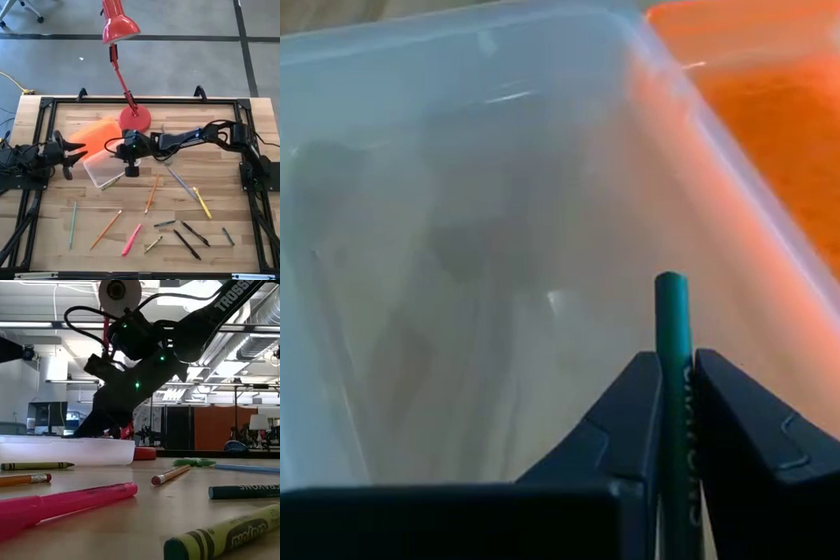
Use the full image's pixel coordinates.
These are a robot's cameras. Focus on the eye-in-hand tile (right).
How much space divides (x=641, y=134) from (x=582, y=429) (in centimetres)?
15.1

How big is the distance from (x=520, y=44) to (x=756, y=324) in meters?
0.127

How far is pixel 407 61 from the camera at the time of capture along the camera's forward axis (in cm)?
17.9

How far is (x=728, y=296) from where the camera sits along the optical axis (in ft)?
0.553

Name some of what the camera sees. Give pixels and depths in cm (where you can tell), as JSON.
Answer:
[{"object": "clear box", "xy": [422, 249]}, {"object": "thin dark green pencil", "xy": [671, 340], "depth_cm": 9.7}]

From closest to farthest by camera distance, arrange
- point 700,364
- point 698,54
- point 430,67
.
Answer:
point 700,364, point 430,67, point 698,54

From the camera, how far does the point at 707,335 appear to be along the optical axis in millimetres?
161

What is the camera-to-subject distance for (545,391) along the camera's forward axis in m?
0.149

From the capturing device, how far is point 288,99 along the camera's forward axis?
180mm

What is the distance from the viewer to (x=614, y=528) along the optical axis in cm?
3.5

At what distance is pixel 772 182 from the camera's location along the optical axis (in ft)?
0.636

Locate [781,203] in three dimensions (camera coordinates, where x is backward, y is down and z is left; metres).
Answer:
(-0.189, -0.029, -0.085)

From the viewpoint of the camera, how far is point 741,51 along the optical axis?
0.733 ft

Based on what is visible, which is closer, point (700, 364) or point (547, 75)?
point (700, 364)

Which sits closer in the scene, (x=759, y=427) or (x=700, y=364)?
(x=759, y=427)

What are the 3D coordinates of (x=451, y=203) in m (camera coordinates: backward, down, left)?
(-0.177, -0.025, 0.035)

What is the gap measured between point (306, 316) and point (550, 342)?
69 millimetres

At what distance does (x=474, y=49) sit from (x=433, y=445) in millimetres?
130
